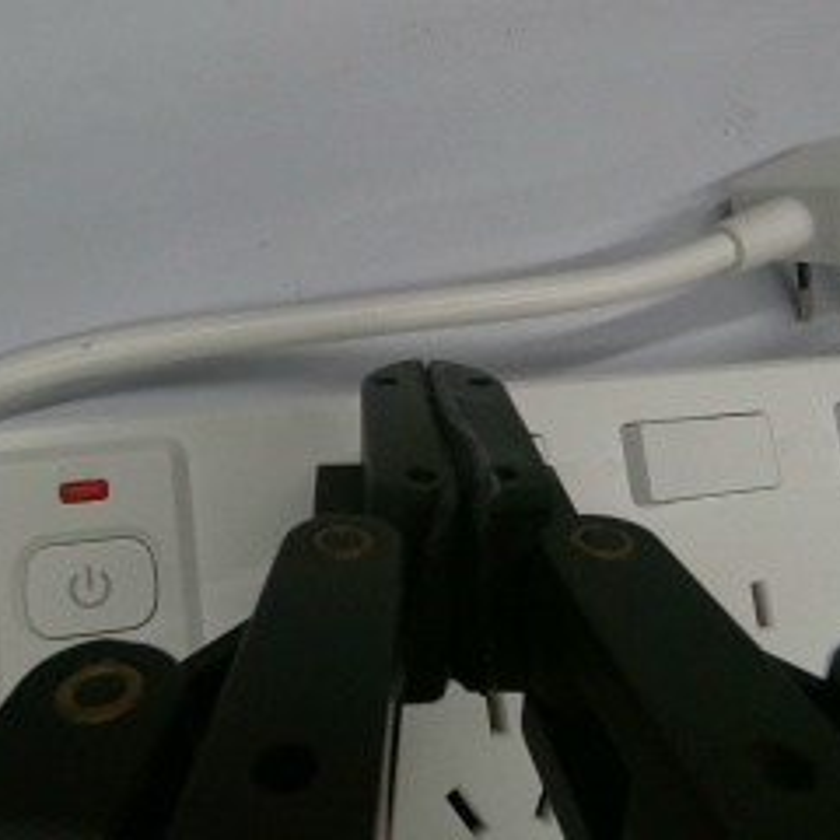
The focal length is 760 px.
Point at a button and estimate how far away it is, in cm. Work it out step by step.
Location: (89, 579)
Edge pixels: (26, 588), (155, 588)
Apparent size = 155 - 26 = 129 px
Real size ≈ 1.8 cm
Distance = focal length × real size / apparent size = 760 × 1.8 / 129 = 10.6 cm
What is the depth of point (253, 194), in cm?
14.9
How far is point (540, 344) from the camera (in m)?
0.156
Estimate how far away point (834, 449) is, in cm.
13.7
